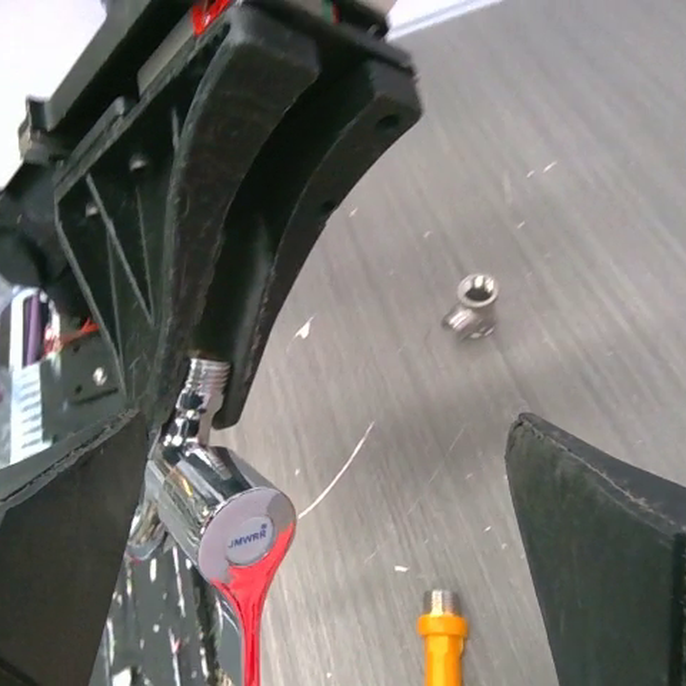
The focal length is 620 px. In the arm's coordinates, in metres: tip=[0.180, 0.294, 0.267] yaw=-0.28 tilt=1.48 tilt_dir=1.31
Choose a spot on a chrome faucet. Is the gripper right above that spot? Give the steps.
Chrome faucet: at (213, 510)
Where the gripper would land: (408, 625)
Offset right in the image: about -0.030 m
Offset up in the image: about -0.016 m (as if seen from straight overhead; perspective puts the point's pixel above the landing spot)
Image right, in the arm's axes = (cos(yaw), sin(yaw)) = (cos(-0.28), sin(-0.28)) = (0.961, -0.276)
Image up, in the arm's axes = (-sin(yaw), cos(yaw)) = (0.276, 0.961)
Move = offset right * image right + offset up * image up = -0.030 * (0.961, -0.276) + (-0.016) * (0.276, 0.961) = (-0.033, -0.007) m
Target = tip + move = (0.180, 0.294) + (-0.033, -0.007) = (0.147, 0.287) m
Length of the move = sqrt((-0.033)^2 + (-0.007)^2) = 0.034 m
Lined up (within 0.02 m)? 0.034 >= 0.02, so no
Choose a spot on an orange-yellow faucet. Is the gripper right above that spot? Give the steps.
Orange-yellow faucet: at (440, 625)
Where the gripper would land: (408, 625)
Offset right in the image: about 0.019 m
Offset up in the image: about -0.006 m
Image right, in the arm's axes = (cos(yaw), sin(yaw)) = (cos(-0.28), sin(-0.28)) = (0.961, -0.276)
Image up, in the arm's axes = (-sin(yaw), cos(yaw)) = (0.276, 0.961)
Move = offset right * image right + offset up * image up = 0.019 * (0.961, -0.276) + (-0.006) * (0.276, 0.961) = (0.017, -0.011) m
Target = tip + move = (0.180, 0.294) + (0.017, -0.011) = (0.197, 0.283) m
Length of the move = sqrt(0.017^2 + (-0.011)^2) = 0.02025 m
Lined up (within 0.02 m)? 0.02025 >= 0.02, so no
